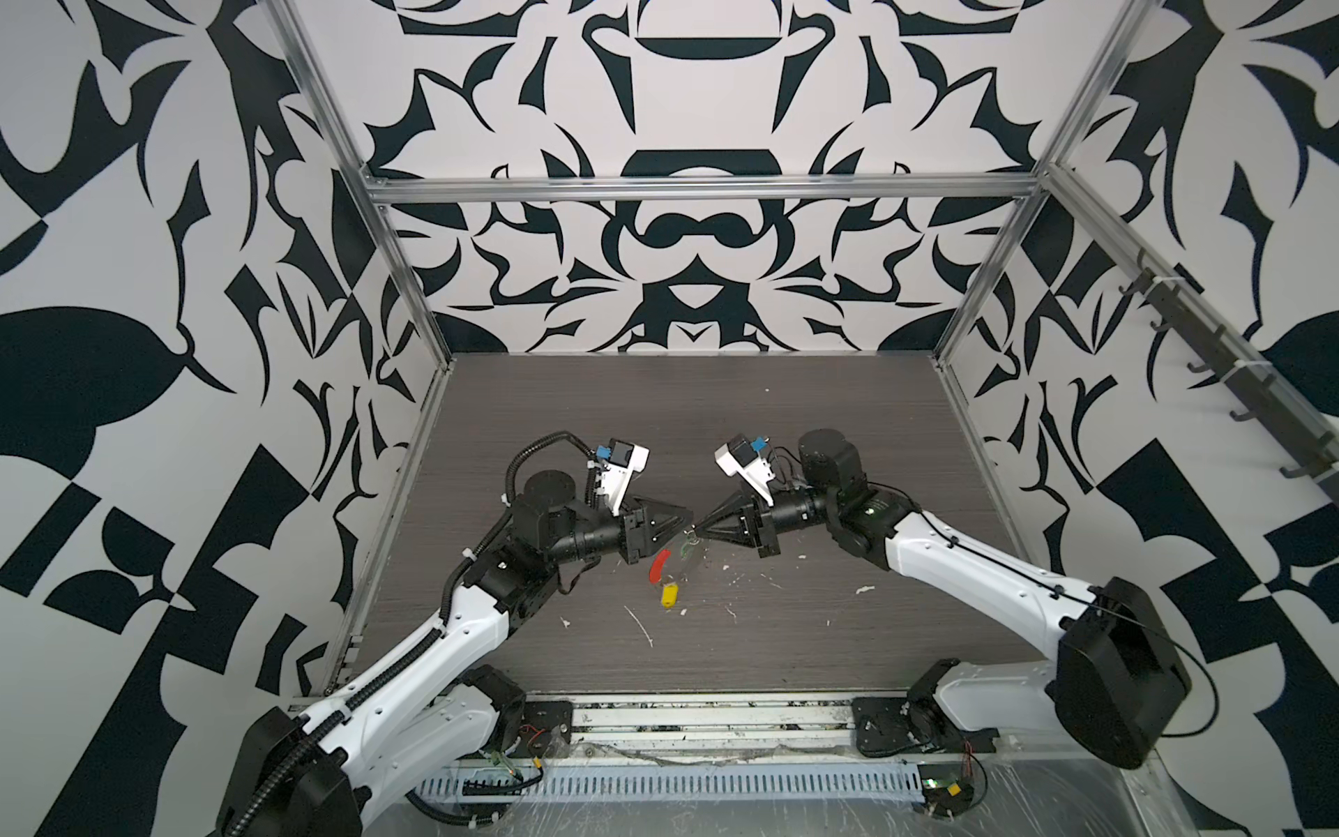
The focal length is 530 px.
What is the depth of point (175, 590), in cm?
59.4
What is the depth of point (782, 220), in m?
1.020
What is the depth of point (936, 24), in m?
0.782
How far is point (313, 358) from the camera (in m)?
0.839
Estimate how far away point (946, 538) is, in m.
0.548
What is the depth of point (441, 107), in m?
0.855
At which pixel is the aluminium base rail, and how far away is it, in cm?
(599, 721), 76.6 cm
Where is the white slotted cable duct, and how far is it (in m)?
(551, 784), 0.712 m
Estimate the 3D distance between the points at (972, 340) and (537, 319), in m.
0.981
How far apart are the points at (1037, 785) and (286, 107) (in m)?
1.427
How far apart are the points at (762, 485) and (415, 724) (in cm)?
46.6
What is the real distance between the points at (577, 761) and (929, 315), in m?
1.099
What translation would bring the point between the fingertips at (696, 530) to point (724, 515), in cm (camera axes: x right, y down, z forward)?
3.6, -2.5, -2.1
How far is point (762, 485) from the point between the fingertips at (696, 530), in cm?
10.7
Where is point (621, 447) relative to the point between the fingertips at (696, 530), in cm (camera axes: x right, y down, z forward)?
-9.5, -11.4, -4.9
